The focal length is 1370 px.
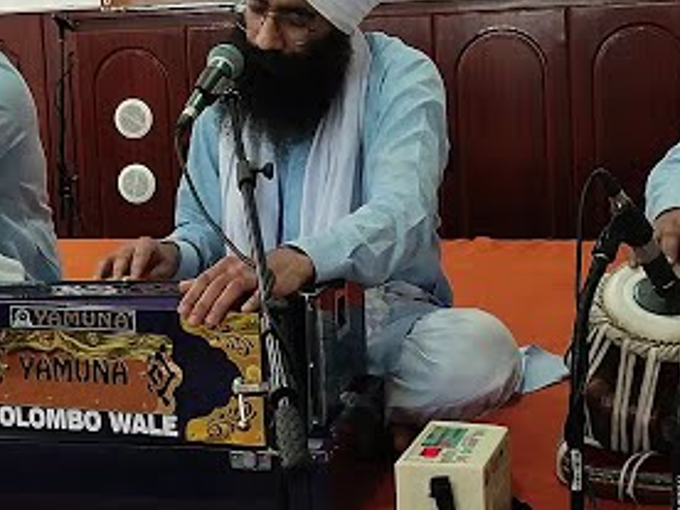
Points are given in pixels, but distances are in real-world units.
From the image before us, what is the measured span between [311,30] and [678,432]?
44.7 inches

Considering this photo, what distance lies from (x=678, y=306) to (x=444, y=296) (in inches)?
25.7

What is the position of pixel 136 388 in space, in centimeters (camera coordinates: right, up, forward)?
(-30, -20, 202)

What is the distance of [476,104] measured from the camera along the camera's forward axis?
17.2 feet

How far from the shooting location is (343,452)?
6.91 feet

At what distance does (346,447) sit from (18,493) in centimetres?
51

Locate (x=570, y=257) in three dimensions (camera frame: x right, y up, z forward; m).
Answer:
(0.74, -0.01, 4.50)

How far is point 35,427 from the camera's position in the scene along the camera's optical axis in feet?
6.88

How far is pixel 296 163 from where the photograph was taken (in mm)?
2611

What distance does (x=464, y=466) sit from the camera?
194cm

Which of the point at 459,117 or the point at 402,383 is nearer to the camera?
the point at 402,383

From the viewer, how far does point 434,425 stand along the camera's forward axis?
7.01 feet

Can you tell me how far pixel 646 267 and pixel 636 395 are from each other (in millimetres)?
277

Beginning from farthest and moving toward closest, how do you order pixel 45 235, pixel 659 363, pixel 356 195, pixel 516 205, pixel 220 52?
1. pixel 516 205
2. pixel 45 235
3. pixel 356 195
4. pixel 659 363
5. pixel 220 52

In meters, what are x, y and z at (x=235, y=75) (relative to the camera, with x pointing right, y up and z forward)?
(-0.14, 0.24, 1.82)

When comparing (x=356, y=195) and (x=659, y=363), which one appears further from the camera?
(x=356, y=195)

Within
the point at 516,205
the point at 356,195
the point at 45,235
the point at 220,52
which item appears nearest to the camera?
the point at 220,52

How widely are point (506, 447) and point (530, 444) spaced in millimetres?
483

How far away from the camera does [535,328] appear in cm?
356

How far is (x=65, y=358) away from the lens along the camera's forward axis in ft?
6.69

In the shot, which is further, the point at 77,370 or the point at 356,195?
the point at 356,195

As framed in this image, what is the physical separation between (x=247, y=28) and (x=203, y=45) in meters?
2.89

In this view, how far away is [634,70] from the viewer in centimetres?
509
